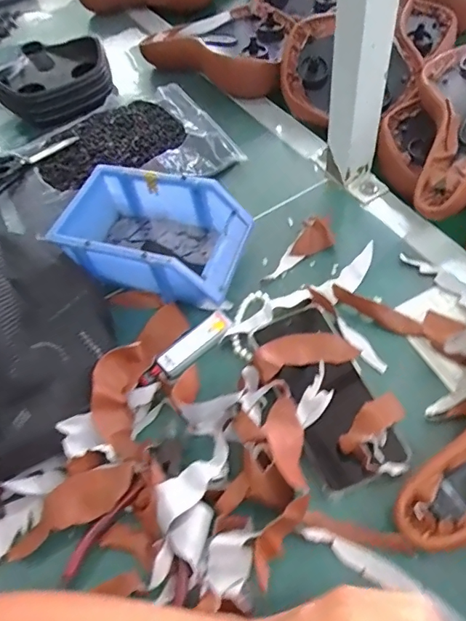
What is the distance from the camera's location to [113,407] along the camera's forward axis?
0.41 meters

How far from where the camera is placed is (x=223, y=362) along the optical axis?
0.47 m

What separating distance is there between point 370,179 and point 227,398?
342mm

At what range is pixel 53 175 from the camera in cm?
62.0

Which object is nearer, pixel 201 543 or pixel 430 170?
pixel 201 543

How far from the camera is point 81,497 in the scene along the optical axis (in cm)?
37.9

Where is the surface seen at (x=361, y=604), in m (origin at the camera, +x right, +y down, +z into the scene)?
(0.074, 0.170, 0.271)

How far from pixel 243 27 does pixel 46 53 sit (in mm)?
347

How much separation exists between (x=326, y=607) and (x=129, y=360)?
251 mm

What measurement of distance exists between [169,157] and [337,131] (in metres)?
0.21

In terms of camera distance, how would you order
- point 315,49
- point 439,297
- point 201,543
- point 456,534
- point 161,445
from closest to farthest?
1. point 456,534
2. point 201,543
3. point 161,445
4. point 439,297
5. point 315,49

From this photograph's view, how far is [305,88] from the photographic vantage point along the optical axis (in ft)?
2.14

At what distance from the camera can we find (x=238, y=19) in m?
0.79

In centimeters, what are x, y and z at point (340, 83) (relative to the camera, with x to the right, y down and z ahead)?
(11.1, -23.4, 48.5)

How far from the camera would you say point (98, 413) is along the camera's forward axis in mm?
409

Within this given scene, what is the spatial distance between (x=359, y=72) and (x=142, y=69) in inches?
22.25

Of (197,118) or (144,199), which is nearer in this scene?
(144,199)

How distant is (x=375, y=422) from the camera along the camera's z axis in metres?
0.38

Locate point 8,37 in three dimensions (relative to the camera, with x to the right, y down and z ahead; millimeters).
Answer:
(-468, -570, 1000)

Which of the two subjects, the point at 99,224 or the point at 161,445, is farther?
the point at 99,224

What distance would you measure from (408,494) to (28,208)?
525mm

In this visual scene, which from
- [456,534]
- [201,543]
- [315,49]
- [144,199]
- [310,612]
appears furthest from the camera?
[315,49]

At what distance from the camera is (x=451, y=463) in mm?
335
